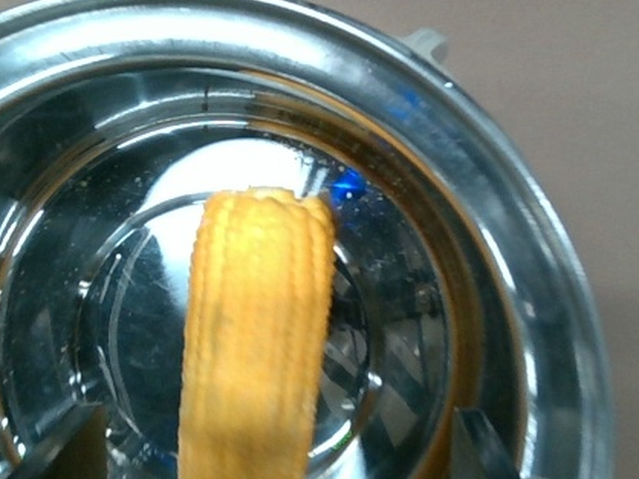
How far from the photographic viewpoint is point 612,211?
0.942 feet

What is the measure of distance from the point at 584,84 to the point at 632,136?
3.4cm

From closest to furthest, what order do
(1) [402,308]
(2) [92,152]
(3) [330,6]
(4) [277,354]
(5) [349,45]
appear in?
1. (5) [349,45]
2. (4) [277,354]
3. (2) [92,152]
4. (1) [402,308]
5. (3) [330,6]

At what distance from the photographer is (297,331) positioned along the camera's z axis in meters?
0.18

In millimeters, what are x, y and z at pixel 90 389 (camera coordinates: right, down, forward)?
(-97, 64, 255)

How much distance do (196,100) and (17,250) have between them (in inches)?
3.50

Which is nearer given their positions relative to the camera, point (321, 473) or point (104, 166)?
point (104, 166)

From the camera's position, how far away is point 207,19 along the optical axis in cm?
15.2

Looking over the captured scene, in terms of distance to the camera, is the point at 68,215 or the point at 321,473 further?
the point at 321,473

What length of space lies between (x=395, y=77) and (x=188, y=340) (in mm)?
101

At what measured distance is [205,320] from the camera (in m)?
0.18

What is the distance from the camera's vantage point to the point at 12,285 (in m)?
0.23

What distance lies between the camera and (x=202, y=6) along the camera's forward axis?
0.495ft

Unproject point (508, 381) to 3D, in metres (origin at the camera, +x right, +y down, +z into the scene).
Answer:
(0.056, 0.042, 0.178)

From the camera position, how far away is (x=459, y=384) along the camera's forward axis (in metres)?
0.22

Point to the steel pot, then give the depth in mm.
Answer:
[144,335], 256 mm

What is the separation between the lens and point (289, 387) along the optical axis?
0.605ft

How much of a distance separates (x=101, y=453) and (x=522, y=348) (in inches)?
4.53
